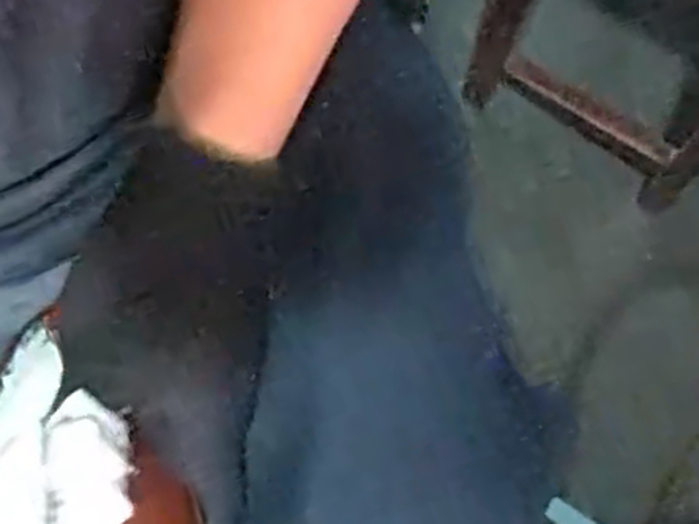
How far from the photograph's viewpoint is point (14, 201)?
343 mm

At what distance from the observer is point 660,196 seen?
104.5 cm

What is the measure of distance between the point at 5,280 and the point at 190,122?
0.310 ft

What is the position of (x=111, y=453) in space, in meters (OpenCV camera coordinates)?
(-0.072, 0.058, 0.297)

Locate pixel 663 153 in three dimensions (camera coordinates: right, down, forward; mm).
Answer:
(293, -100, 1020)

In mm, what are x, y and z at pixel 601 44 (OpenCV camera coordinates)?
(241, -210, 1050)

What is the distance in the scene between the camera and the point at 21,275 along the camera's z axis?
35.3 cm

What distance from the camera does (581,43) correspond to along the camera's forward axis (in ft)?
3.49

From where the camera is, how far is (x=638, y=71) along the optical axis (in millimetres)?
1020

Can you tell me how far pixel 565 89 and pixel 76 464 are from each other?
34.93 inches

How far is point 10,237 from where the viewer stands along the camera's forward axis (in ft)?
1.14

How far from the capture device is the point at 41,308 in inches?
14.62

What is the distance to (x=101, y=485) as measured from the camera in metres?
0.30

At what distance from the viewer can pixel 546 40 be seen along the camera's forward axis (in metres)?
1.10
